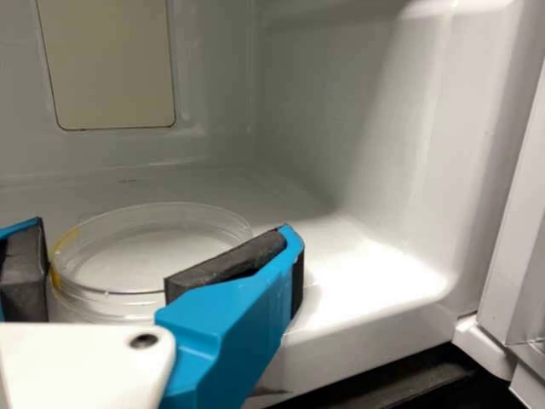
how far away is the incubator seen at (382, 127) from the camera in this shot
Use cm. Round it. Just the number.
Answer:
23
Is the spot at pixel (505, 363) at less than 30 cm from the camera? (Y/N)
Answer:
Y
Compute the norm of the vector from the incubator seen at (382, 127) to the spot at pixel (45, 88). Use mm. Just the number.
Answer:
289
